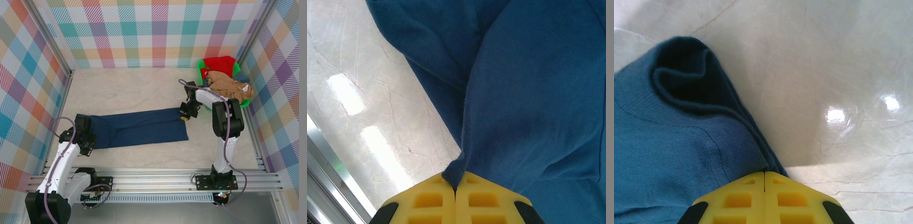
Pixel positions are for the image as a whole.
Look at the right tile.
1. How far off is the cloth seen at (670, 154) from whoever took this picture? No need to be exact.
9 cm from the camera.
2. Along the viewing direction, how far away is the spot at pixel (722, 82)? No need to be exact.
7 cm or so.
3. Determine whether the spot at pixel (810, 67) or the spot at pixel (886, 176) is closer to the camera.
The spot at pixel (810, 67) is closer.
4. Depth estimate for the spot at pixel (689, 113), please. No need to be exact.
I'd say 7 cm.
